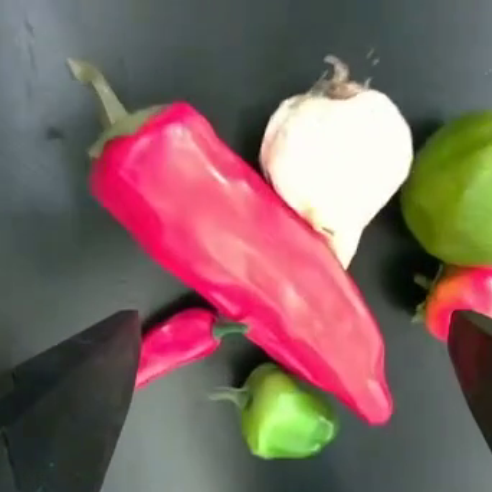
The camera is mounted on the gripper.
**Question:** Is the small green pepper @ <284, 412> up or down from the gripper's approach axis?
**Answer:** Go down.

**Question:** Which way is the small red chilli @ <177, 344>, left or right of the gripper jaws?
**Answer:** Left, as far as I can tell.

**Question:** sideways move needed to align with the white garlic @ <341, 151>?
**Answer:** Just about 1.0 centimetres to the right.

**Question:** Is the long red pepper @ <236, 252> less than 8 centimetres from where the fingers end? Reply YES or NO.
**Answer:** YES.

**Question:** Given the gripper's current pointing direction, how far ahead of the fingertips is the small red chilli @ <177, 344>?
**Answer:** Something like 3.5 centimetres.

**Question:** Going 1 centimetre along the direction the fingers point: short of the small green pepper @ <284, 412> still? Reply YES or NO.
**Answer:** YES.

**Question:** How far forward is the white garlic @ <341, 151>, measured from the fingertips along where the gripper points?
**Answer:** About 3.1 centimetres along the axis.

